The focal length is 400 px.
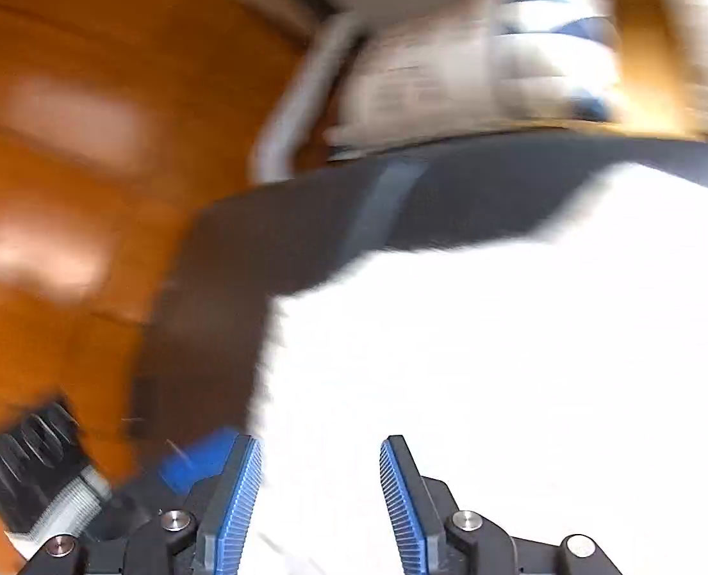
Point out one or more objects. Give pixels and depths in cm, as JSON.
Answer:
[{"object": "seat", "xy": [301, 230], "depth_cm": 35.9}, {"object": "bright sweater", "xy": [551, 371], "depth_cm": 13.9}]

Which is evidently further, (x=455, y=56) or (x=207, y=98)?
(x=207, y=98)

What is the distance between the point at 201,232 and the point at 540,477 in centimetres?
70.3

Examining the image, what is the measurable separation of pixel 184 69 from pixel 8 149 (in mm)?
615

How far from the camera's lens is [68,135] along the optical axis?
34.85 inches

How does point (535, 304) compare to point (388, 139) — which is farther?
point (388, 139)

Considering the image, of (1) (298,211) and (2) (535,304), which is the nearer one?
(2) (535,304)

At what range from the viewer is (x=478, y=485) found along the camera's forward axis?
0.139 metres

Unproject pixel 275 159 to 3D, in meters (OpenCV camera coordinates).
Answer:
(-0.144, -0.247, 0.713)

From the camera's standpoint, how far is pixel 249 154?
1.244m

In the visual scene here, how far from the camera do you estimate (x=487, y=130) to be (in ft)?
1.454

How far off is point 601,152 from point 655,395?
0.372 ft

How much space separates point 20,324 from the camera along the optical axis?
2.750ft

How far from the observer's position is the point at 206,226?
69.0cm

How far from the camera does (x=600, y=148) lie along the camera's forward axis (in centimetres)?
15.6

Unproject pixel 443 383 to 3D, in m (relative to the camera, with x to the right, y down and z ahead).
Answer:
(0.042, 0.044, 0.176)

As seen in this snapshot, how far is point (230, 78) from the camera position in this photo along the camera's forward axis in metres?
1.166

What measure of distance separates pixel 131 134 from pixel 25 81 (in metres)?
0.430
